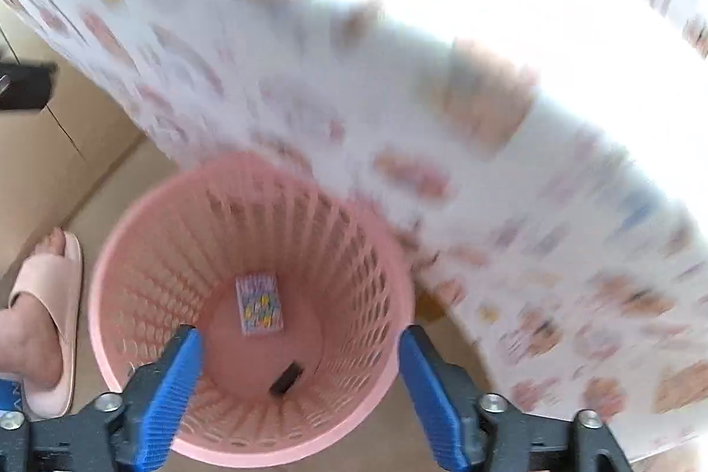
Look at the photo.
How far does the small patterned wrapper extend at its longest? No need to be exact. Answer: Roughly 8 cm
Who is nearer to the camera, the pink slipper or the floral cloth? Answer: The floral cloth
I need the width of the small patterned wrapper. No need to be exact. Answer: Roughly 5 cm
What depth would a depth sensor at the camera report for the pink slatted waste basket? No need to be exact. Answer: Roughly 29 cm
